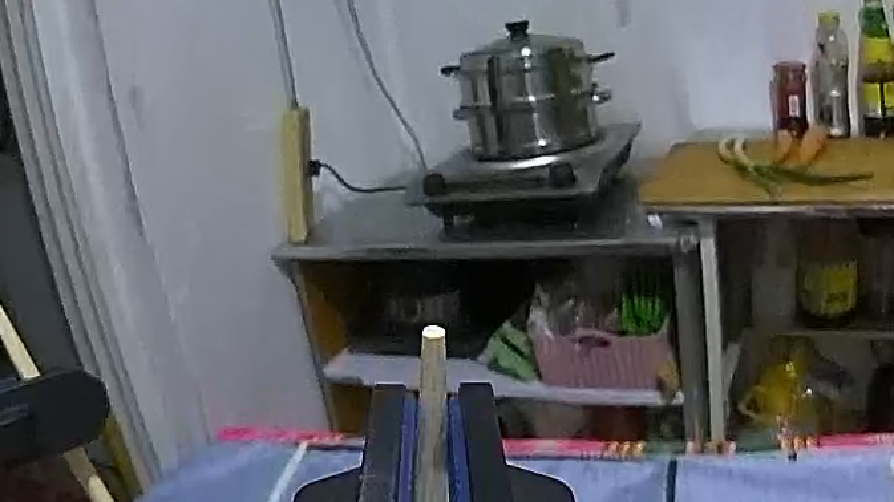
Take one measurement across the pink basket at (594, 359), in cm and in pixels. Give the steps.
True size: about 22.7 cm
Opposite edges: (534, 354), (673, 362)
Size in the image = sqrt((673 - 534)^2 + (362 - 354)^2) = 139 px
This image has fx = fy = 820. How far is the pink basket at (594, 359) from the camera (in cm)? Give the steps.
Distance from the camera = focal length * true size / size in the image = 820 * 22.7 / 139 = 133.9 cm
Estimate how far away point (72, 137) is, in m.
1.178
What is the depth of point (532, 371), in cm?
135.0
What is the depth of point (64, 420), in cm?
17.3
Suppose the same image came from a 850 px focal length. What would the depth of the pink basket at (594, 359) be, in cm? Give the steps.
Distance from the camera = focal length * true size / size in the image = 850 * 22.7 / 139 = 138.8 cm
